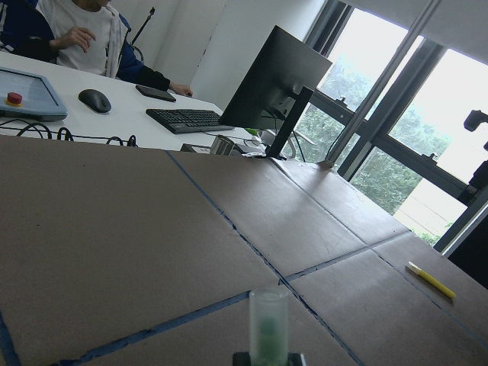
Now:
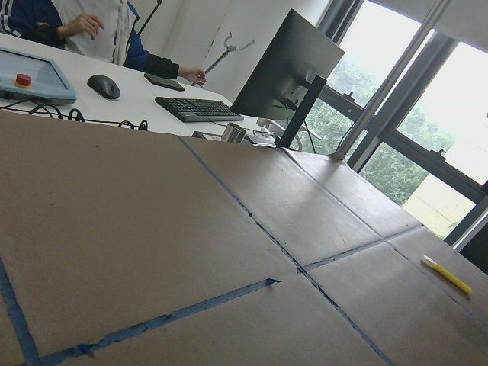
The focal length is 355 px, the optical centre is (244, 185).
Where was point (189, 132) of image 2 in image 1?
[178, 145]
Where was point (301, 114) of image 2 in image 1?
[289, 125]
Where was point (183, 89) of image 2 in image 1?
[174, 100]
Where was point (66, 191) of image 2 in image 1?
[53, 211]
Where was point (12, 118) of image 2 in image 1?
[1, 141]
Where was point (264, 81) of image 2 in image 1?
[251, 93]
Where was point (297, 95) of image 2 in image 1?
[286, 106]
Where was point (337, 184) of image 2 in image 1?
[324, 193]
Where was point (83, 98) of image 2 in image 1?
[74, 113]
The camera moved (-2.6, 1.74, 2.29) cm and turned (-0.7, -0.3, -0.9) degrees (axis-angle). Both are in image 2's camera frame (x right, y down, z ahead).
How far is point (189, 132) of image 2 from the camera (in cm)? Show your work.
Match in image 1: (178, 145)
Lens distortion: small
Corrected for the turn = (178, 145) rotated by (0.7, 0.3, 0.9) degrees = (180, 140)
Parallax in x = 180 - 189 = -9 px, too small to triangulate
Estimated depth ≈ 113.1 cm
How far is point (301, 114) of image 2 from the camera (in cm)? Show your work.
Match in image 1: (289, 125)
Lens distortion: small
Corrected for the turn = (289, 125) rotated by (0.7, 0.3, 0.9) degrees = (292, 121)
Parallax in x = 292 - 301 = -9 px, too small to triangulate
Estimated depth ≈ 121.4 cm
